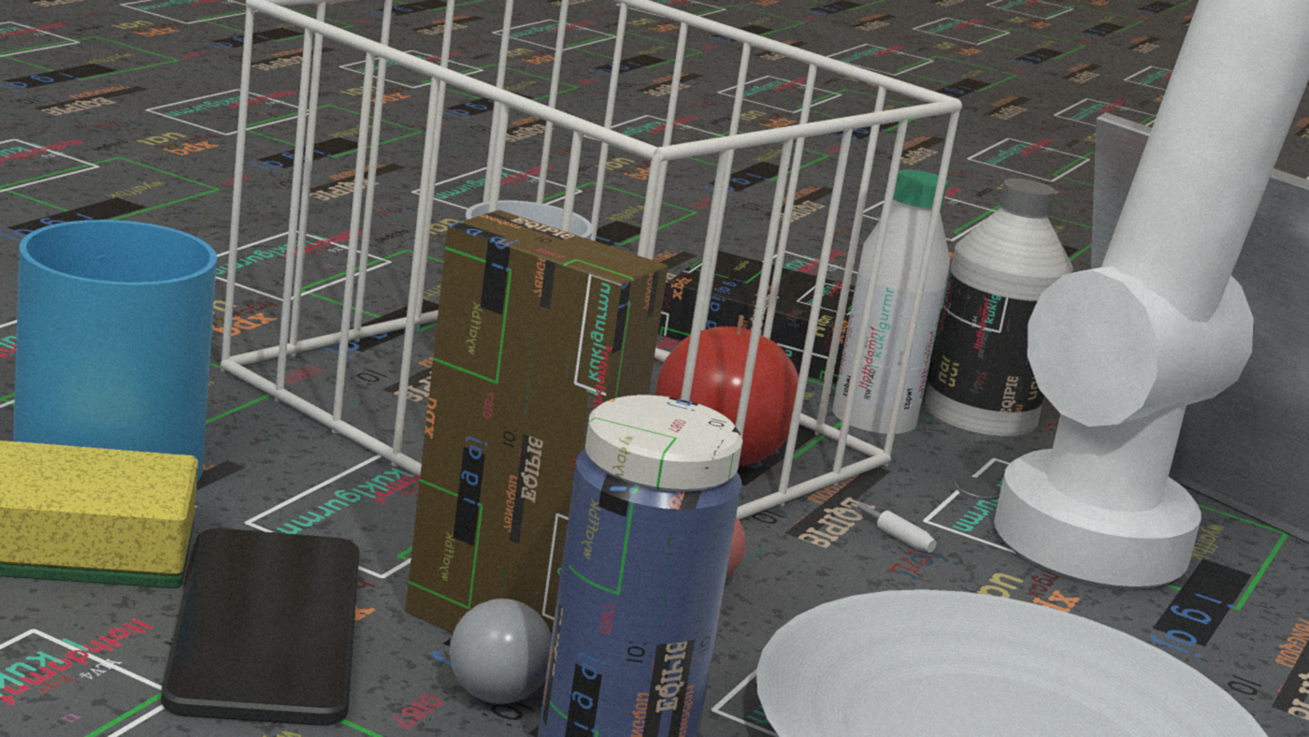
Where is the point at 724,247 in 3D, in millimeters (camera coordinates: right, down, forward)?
(50, -87, 1473)

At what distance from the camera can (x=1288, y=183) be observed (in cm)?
102.9

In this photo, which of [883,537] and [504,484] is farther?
[883,537]

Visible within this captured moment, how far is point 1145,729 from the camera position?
2.937 feet

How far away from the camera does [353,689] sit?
0.845 m

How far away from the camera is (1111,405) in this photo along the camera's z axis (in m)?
1.007

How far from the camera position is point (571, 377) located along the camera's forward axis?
0.832m

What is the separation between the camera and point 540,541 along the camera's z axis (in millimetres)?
861

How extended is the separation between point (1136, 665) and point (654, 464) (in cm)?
30.0

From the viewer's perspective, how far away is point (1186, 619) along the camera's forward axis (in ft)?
3.335

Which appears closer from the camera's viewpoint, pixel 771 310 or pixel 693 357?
pixel 693 357

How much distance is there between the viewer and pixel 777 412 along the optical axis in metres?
1.078

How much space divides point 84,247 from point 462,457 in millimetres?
254

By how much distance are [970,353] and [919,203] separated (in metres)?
0.103

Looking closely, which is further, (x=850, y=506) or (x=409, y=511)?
(x=850, y=506)

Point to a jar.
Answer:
(642, 570)

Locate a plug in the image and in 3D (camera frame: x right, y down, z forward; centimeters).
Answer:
(900, 529), at (12.6, 8.2, 104.9)

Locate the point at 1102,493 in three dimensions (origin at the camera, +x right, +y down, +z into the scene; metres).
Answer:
(0.227, 0.063, 1.039)

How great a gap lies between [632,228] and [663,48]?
61.2cm
